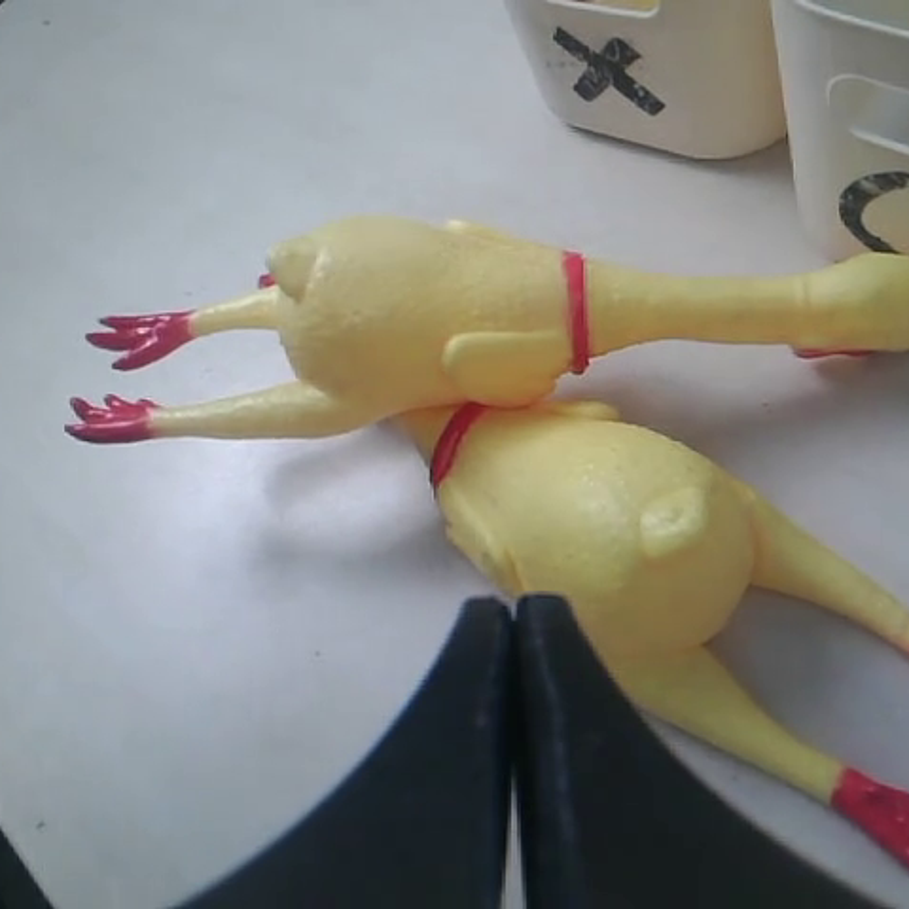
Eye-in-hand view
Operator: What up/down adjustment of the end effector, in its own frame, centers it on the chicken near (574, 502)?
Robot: down by 6.5 centimetres
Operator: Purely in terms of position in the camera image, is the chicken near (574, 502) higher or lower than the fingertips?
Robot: higher
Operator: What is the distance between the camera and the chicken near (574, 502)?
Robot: around 31.5 centimetres
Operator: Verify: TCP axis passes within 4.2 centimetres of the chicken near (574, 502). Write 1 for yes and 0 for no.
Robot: 0
